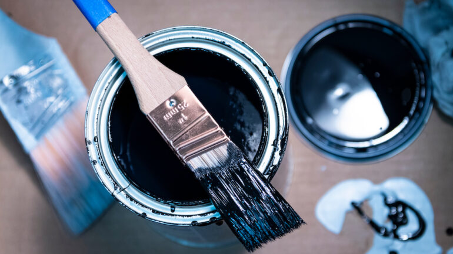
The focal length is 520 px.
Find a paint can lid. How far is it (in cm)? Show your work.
Location: (357, 88)
Edge pixels: (300, 40), (415, 137)
Span in pixels = √((415 - 300)² + (137 - 40)²) = 150 px
True span ≈ 9.5 cm
Distance = focal length × true span / span in pixels = 520 × 9.5 / 150 = 32.9 cm
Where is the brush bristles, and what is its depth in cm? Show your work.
Location: (70, 172)
Edge pixels: (58, 121), (83, 230)
Span in pixels = √((83 - 58)² + (230 - 121)²) = 112 px
True span ≈ 7.0 cm
Distance = focal length × true span / span in pixels = 520 × 7.0 / 112 = 32.5 cm
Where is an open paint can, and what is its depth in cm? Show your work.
Location: (152, 156)
Edge pixels: (126, 206), (251, 49)
Span in pixels = √((251 - 126)² + (206 - 49)²) = 201 px
True span ≈ 9.2 cm
Distance = focal length × true span / span in pixels = 520 × 9.2 / 201 = 23.8 cm
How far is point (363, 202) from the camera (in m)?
0.321
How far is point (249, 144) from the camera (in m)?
0.249
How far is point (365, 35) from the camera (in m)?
0.331
